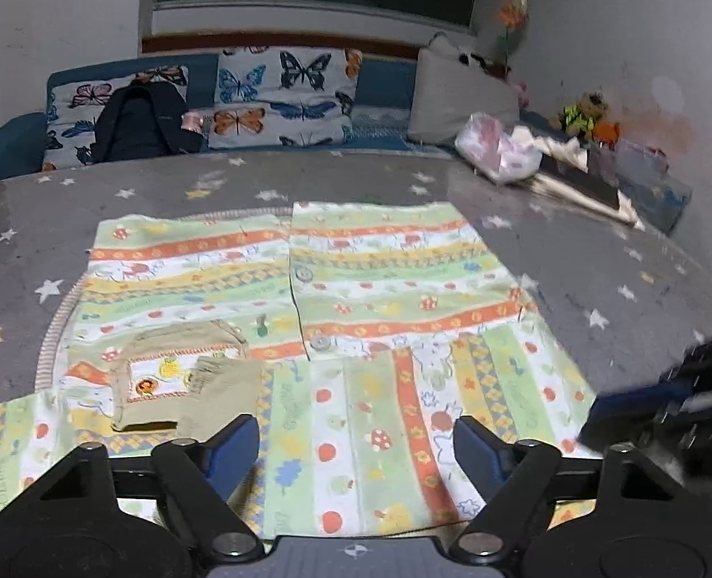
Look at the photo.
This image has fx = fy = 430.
Q1. How far does the spot at pixel <4, 365> lie from the point of view of this shot, in inches?
A1. About 7.6 inches

Q2. Which one is more distant from the lens: the spot at pixel <302, 309> or the spot at pixel <602, 511>?
A2. The spot at pixel <302, 309>

Q3. camera to the spot at pixel <321, 435> distance pls
[inches]
A3. About 7.3 inches

Q4. What's the distance from my viewpoint to the spot at pixel <380, 181>, in inches?
A4. About 19.1 inches

Q5. How far is the spot at pixel <324, 56> from where the picture was taken, in inches?
A5. About 63.4 inches

Q6. Where along the depth axis is the spot at pixel <300, 416>, counting from the camera, in inches?
A6. About 7.6 inches

Q7. What's the 3D distance the spot at pixel <302, 309> to the spot at pixel <300, 416>, in inches?
A7. About 3.6 inches

